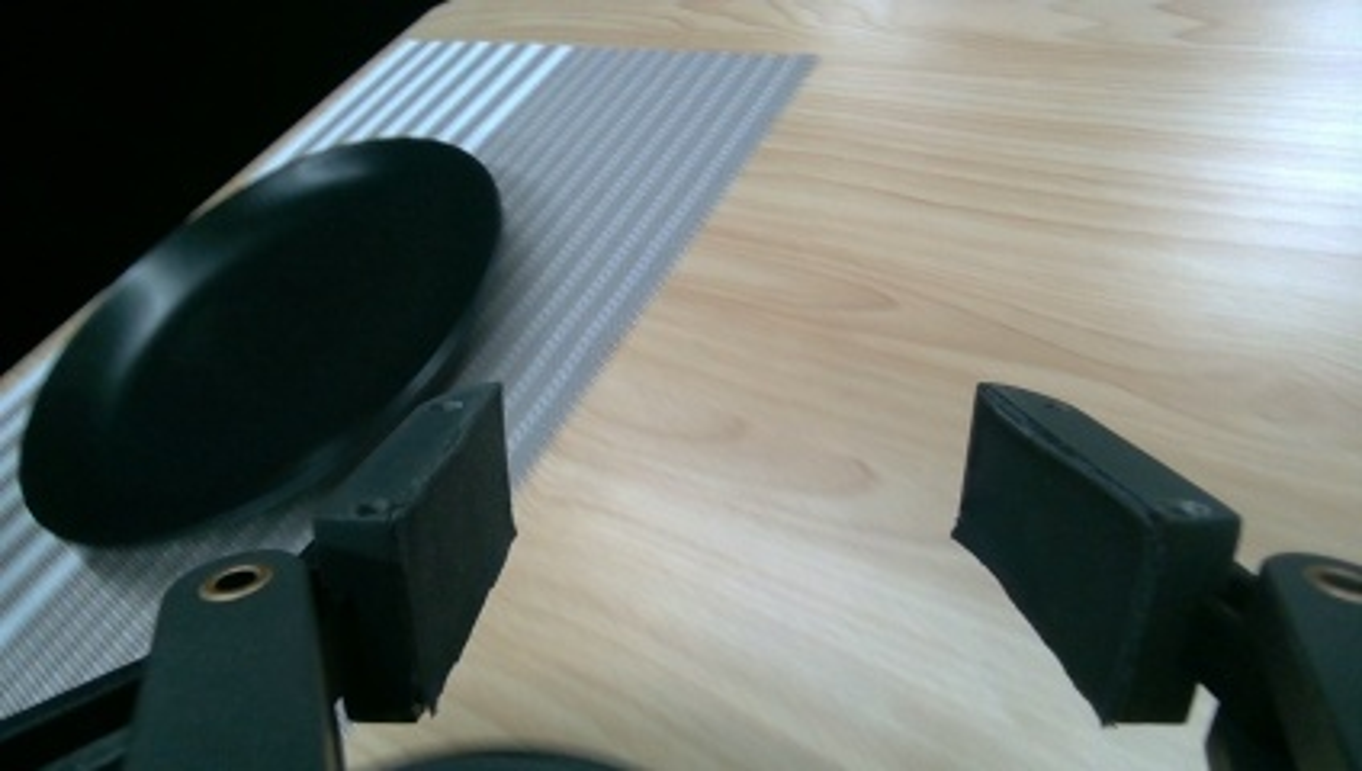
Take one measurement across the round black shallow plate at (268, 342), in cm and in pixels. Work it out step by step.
True size ≈ 20.4 cm
Opposite edges: (50, 525), (479, 167)
Size in the image = √((479 - 50)² + (525 - 167)²) = 559 px
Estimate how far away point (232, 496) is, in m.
0.256
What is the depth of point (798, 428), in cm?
21.2
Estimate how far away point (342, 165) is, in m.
0.345
